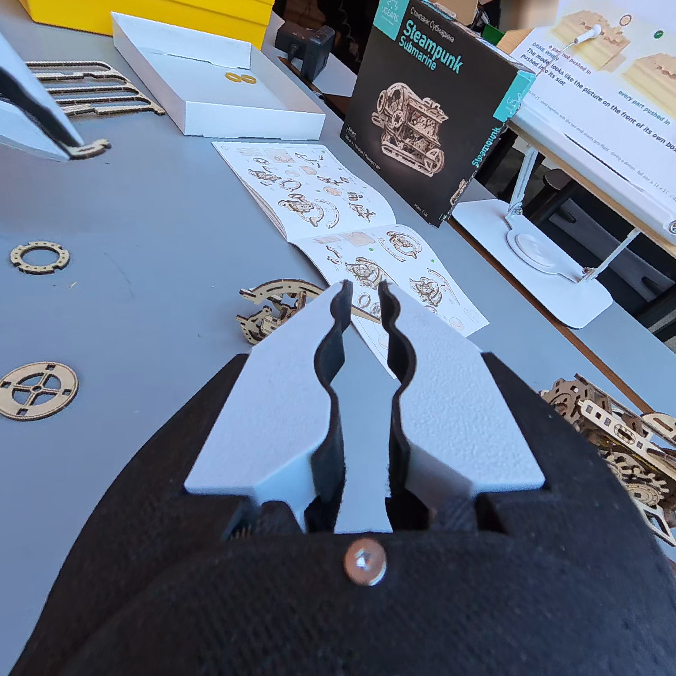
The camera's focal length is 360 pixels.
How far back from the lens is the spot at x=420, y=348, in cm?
Roughly 9.5cm from the viewpoint.
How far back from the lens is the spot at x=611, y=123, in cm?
Roughly 29.2cm from the viewpoint.
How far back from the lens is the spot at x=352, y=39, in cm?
Roughly 206.2cm from the viewpoint.
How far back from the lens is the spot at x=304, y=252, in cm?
Roughly 30.8cm from the viewpoint.
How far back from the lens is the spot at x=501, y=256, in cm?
Roughly 41.4cm from the viewpoint.
